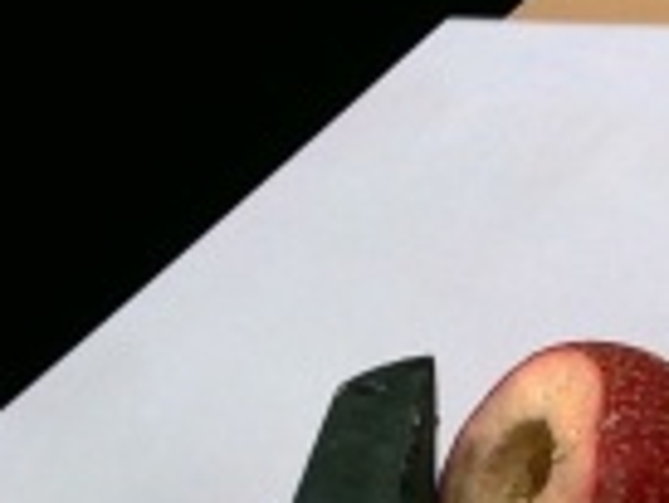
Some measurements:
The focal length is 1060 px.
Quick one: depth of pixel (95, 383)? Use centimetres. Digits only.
50.0
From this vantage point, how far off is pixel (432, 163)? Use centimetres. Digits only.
48.8
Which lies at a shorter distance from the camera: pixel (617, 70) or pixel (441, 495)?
pixel (441, 495)
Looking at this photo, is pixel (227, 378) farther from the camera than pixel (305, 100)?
No.
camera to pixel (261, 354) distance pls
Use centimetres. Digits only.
44.1
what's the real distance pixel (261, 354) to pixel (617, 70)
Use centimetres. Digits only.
19.7
